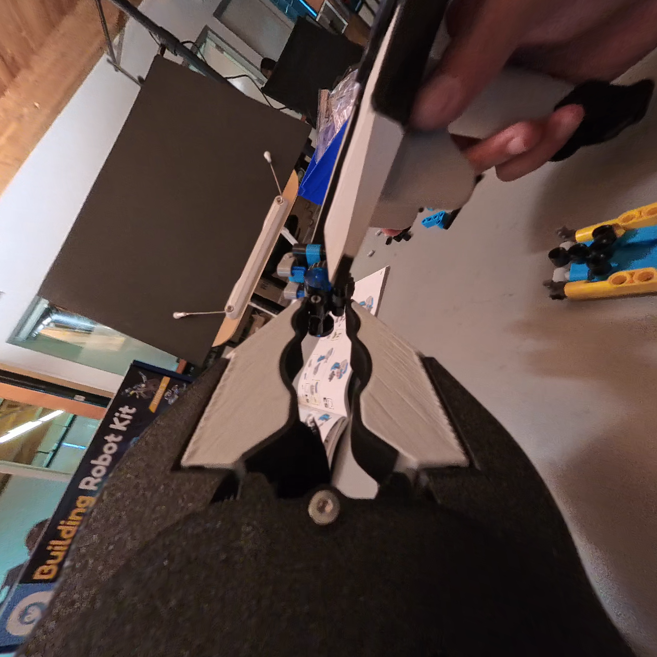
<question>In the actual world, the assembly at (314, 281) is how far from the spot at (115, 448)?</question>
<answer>38.6 cm</answer>
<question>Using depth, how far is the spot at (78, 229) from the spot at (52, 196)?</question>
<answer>375.3 cm</answer>
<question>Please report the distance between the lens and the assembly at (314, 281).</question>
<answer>13.3 cm</answer>
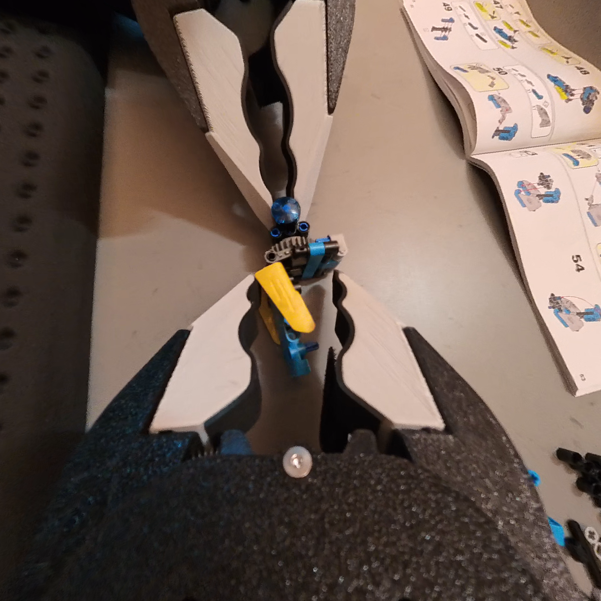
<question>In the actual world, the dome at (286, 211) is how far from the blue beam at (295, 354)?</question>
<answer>7.4 cm</answer>
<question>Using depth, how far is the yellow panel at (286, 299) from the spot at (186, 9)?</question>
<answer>12.6 cm</answer>
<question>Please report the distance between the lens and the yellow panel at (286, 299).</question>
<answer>12.0 cm</answer>
